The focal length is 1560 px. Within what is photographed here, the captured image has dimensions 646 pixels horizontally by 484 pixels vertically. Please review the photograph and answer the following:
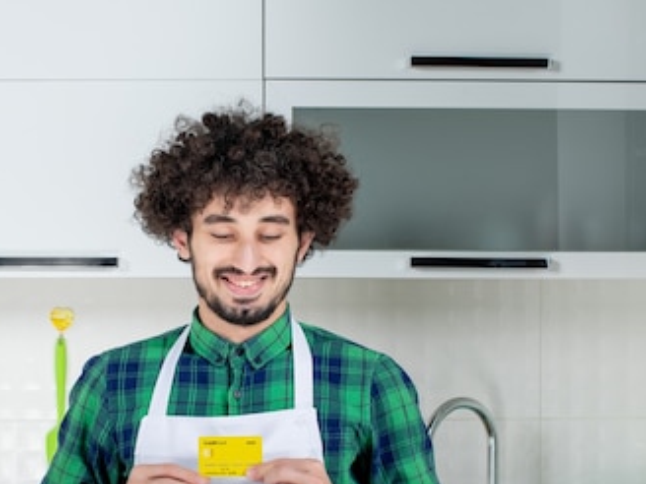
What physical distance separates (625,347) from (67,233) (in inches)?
46.1

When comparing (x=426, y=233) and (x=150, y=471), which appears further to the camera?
(x=426, y=233)

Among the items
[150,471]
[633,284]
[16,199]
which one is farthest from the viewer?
[633,284]

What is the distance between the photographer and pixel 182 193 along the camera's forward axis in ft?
6.88

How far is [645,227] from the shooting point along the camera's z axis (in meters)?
2.81

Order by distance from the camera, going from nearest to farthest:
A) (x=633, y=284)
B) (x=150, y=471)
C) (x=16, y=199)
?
(x=150, y=471)
(x=16, y=199)
(x=633, y=284)

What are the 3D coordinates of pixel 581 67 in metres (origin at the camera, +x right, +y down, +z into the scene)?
(0.45, -0.30, 2.77)

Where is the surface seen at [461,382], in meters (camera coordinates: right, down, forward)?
(0.28, 0.28, 3.13)

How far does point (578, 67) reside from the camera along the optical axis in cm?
277

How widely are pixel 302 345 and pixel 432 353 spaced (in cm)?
100

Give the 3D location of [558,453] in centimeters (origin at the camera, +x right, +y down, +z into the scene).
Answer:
(47, 42, 315)

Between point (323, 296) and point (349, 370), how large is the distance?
96 cm

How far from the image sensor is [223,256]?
6.67 feet

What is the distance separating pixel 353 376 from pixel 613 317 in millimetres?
1151

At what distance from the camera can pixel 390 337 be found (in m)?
3.12

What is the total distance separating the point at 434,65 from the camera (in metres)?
2.72

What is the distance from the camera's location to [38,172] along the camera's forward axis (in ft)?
8.81

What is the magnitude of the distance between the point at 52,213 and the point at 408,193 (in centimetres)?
63

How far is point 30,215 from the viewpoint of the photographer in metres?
2.68

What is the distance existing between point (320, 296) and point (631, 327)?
63cm

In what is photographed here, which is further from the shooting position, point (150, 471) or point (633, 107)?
point (633, 107)

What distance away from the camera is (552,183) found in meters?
2.80
